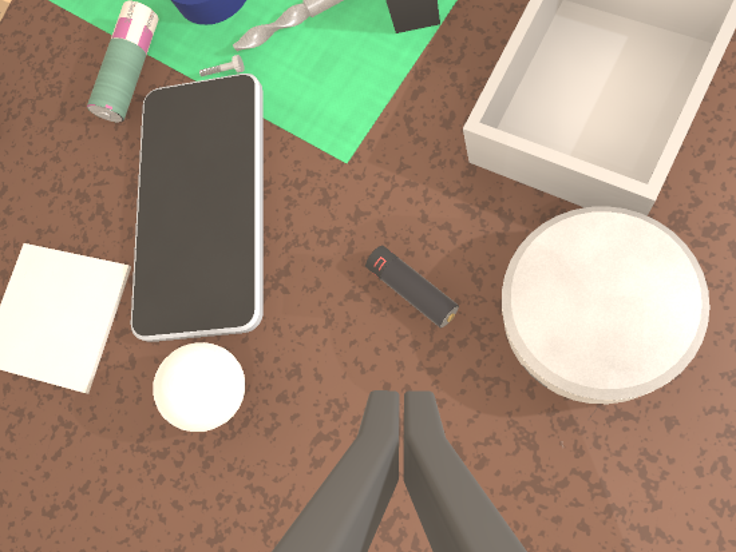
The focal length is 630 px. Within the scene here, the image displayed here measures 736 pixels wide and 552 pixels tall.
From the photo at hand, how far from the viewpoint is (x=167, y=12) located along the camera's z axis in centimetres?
40.2

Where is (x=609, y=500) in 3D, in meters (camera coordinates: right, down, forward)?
(0.107, 0.099, 0.274)

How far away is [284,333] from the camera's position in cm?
33.0

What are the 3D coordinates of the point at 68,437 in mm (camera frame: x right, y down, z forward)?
(-160, 87, 343)

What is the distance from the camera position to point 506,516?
0.282 m

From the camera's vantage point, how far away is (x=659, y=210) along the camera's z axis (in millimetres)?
301

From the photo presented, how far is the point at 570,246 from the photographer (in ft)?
0.891

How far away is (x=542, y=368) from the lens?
0.262 meters

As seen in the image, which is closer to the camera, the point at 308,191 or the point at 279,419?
the point at 279,419

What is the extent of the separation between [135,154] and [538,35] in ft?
0.784

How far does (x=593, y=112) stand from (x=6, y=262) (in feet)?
1.129

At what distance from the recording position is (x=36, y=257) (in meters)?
0.375

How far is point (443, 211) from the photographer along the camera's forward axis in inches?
12.86

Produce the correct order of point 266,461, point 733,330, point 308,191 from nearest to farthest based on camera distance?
1. point 733,330
2. point 266,461
3. point 308,191

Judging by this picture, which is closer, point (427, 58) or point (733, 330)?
point (733, 330)

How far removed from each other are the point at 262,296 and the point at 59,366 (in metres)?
0.122

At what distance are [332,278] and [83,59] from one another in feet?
0.748
